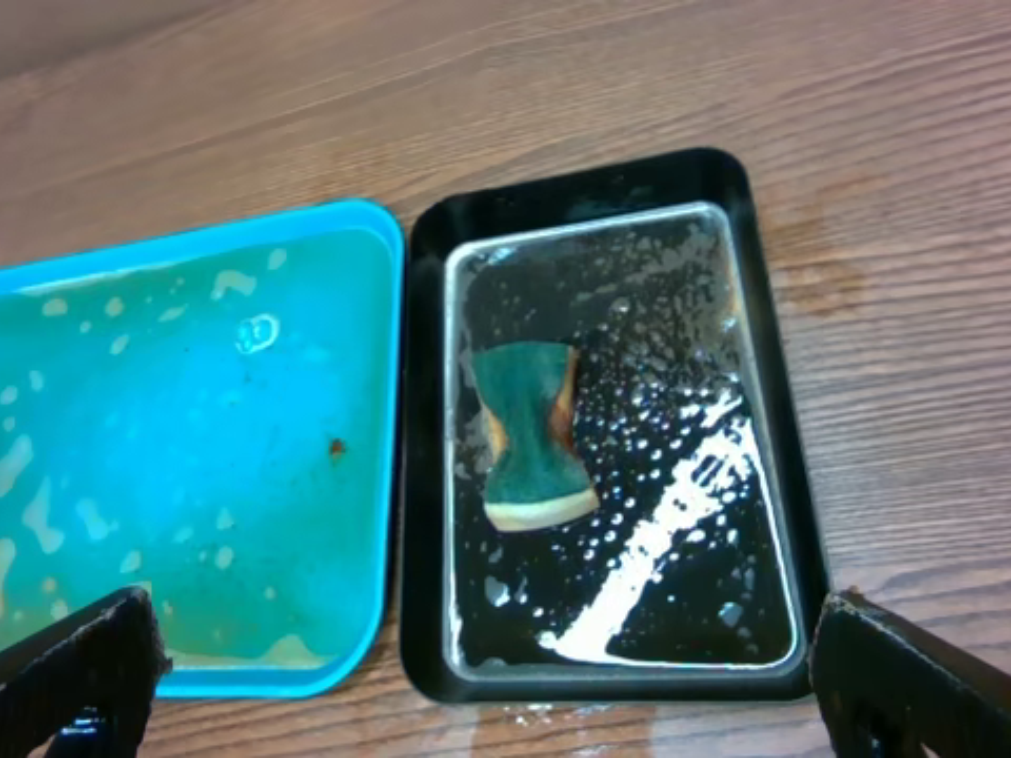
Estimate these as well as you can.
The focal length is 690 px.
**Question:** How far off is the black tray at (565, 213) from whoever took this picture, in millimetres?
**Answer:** 403mm

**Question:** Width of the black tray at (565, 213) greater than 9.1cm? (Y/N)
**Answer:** Y

